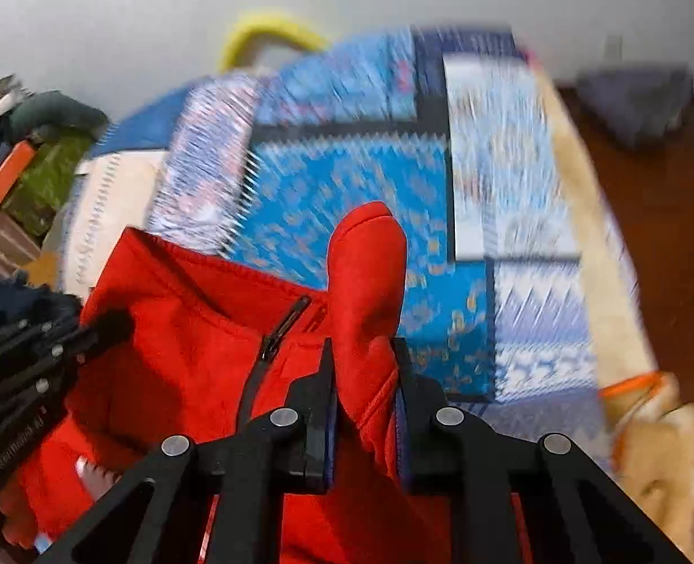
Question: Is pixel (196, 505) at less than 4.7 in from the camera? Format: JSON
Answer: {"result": true}

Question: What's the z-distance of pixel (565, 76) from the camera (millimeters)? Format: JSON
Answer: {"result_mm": 961}

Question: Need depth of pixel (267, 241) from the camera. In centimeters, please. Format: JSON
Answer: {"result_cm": 33.3}

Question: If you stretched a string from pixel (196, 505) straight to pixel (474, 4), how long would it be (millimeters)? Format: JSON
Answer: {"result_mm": 1265}

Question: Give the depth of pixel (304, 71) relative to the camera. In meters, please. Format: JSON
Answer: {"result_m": 0.393}

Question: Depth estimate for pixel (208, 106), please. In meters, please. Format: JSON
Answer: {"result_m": 0.454}

